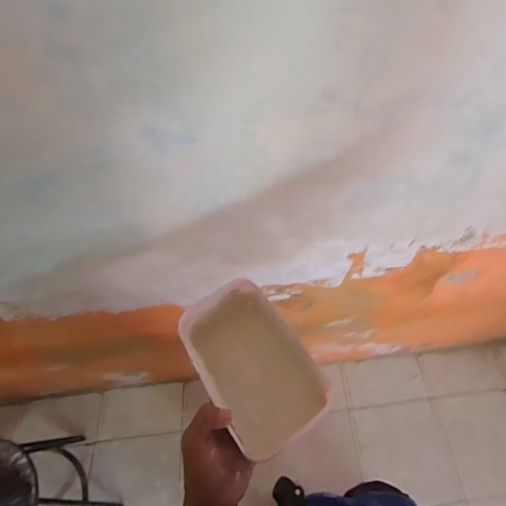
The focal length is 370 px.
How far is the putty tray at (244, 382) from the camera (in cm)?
43.9
